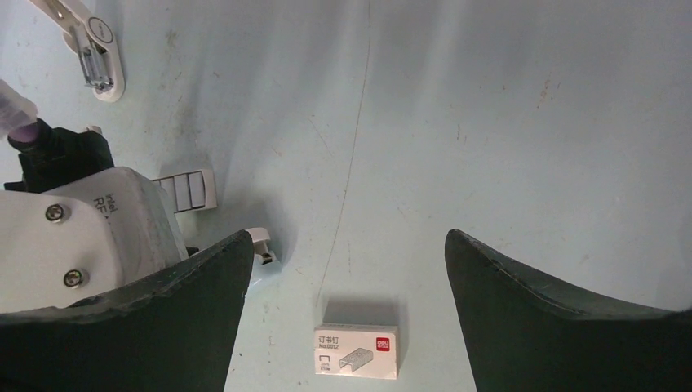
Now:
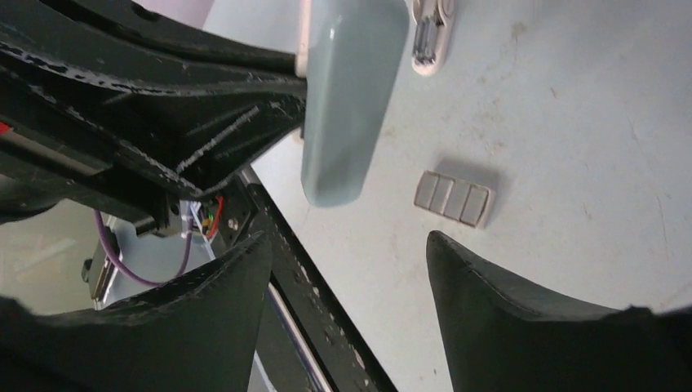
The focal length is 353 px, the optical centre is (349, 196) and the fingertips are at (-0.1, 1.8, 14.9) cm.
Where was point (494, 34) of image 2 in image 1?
[156, 46]
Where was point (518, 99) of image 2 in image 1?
[195, 90]
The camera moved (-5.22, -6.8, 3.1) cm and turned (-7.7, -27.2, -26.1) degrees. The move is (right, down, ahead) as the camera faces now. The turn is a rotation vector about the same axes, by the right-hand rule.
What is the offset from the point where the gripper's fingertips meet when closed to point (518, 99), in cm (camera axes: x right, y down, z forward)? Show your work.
Match in image 1: (195, 90)
Lens distortion: small
Without the rotation = (195, 90) rotated by (7.7, 27.2, 26.1) degrees = (435, 23)
Shift in x = 435 - 518 = -83 px
Pixels from centre = 435 - 349 = 86 px
Depth = (focal length * move right - pixels from centre * move ahead) / shift = (353 * (-5.22) - 86 * 3.1) / (-83) = (-1842.66 - 266.6) / (-83) = -2109.26 / (-83) = 25.4 cm
Right of the camera ~ 12.3 cm
Down from the camera ~ -7.1 cm
From the fingertips = (right, down, depth) - fingertips = (12.3, -7.1, 25.4) - (-0.1, 1.8, 14.9) = (12.4, -8.9, 10.5) cm
Is that point where the fingertips would close? no
